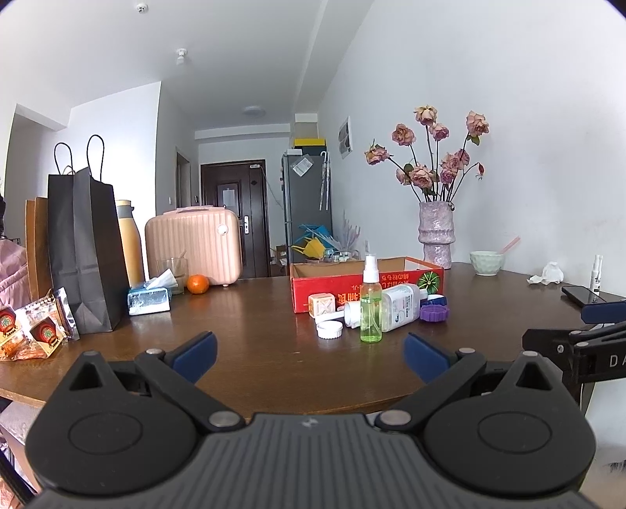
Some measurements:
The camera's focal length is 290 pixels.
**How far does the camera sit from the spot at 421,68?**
That's 117 cm.

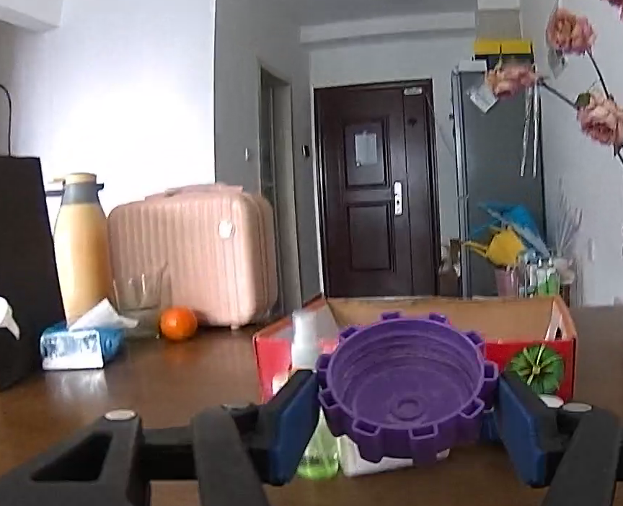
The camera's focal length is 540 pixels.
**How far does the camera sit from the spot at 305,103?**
That's 501 cm.

